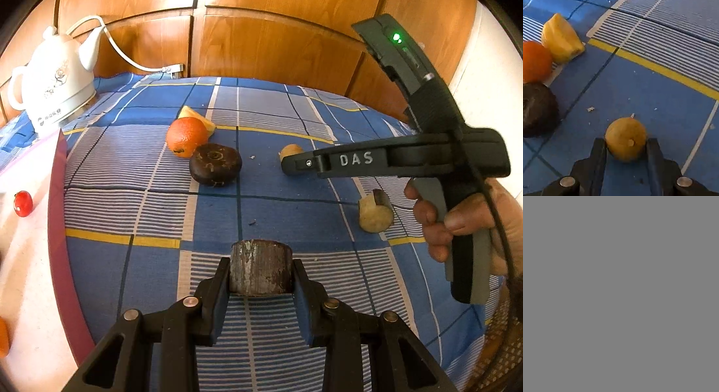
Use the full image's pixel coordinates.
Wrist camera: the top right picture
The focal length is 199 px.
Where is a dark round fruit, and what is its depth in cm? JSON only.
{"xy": [531, 110], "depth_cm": 13.1}
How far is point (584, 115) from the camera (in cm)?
14.7
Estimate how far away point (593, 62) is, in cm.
17.1
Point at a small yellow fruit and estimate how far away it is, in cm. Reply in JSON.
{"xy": [626, 139], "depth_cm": 11.2}
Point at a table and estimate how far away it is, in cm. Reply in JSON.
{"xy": [694, 20], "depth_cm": 17.6}
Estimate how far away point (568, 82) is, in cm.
16.5
